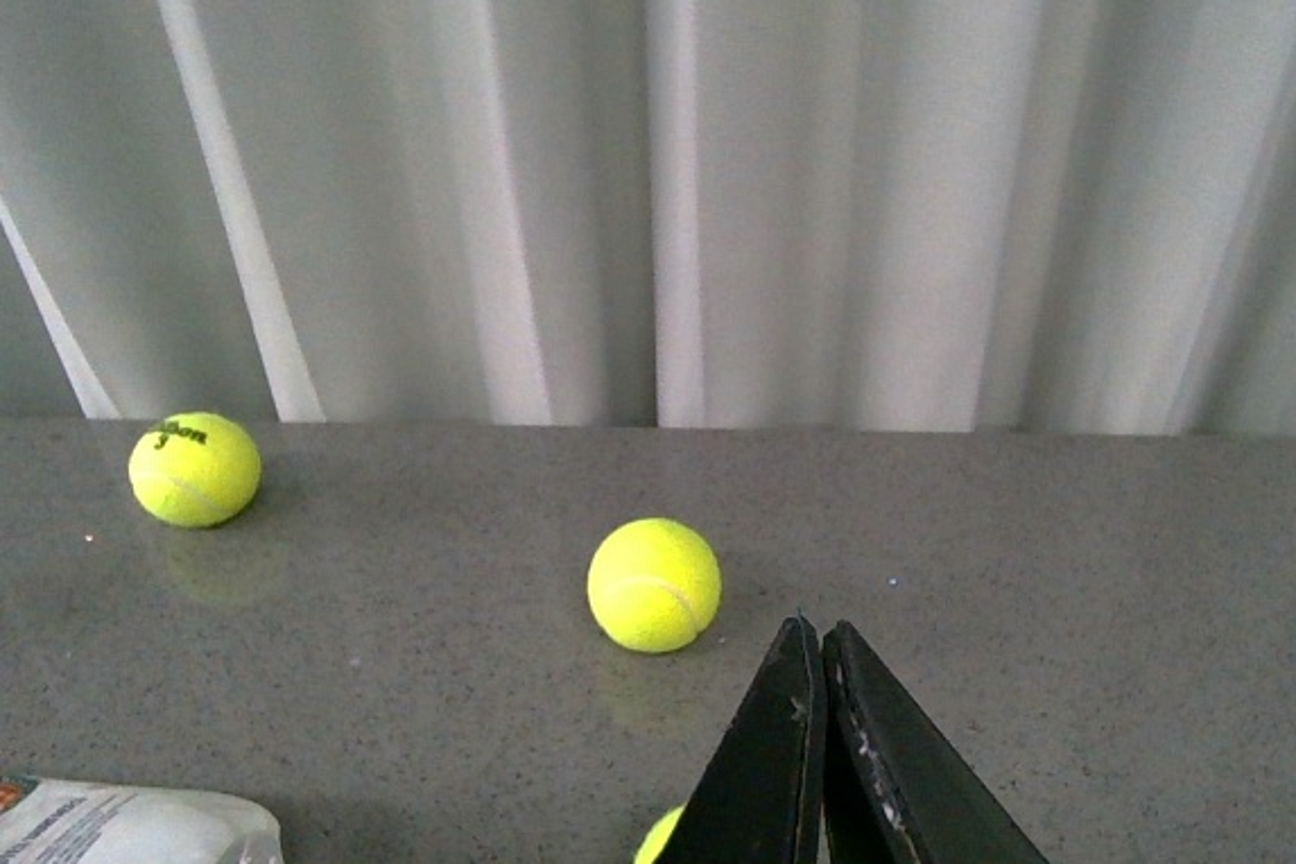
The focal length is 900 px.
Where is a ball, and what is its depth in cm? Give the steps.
Position in the image: (193, 464)
Edges: (195, 412), (195, 525)
Apparent size = 525 − 412 = 113 px
Actual size ≈ 6.8 cm
Distance = focal length × actual size ÷ apparent size = 900 × 6.8 ÷ 113 = 54.2 cm
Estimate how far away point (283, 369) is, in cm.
63.9
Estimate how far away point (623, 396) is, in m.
0.69
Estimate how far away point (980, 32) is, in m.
0.51
